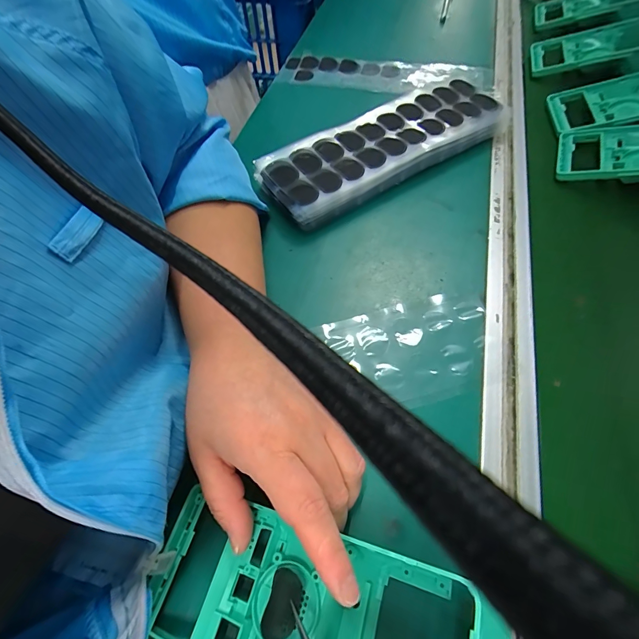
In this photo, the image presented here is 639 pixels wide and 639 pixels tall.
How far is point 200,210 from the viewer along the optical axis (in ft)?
0.888

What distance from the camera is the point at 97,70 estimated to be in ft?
0.577

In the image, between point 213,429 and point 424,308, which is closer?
point 213,429

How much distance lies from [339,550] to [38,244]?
19.6 centimetres

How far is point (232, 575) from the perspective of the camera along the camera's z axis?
0.646ft

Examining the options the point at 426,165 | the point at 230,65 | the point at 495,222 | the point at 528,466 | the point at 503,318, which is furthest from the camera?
the point at 230,65

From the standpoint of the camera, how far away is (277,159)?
36.9 centimetres

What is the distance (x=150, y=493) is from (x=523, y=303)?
30.2 centimetres

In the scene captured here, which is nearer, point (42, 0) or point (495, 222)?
point (42, 0)

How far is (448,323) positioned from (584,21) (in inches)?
22.03

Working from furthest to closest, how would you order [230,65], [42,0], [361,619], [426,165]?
[230,65]
[426,165]
[361,619]
[42,0]

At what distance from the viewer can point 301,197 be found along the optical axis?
34.6 centimetres

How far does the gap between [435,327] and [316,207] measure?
6.18 inches

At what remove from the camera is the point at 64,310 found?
16.4cm

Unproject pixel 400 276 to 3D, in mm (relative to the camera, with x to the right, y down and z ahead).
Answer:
(73, -39, 324)

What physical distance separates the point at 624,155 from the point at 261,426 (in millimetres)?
460

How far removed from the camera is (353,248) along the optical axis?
341 mm

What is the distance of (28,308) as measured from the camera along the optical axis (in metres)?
0.153

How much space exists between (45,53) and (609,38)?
0.658m

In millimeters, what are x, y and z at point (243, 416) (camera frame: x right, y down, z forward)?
(-41, 52, 192)

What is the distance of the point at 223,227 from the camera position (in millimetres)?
274

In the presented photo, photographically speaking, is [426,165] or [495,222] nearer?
[495,222]

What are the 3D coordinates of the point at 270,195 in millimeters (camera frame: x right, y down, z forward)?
(-51, -128, 368)
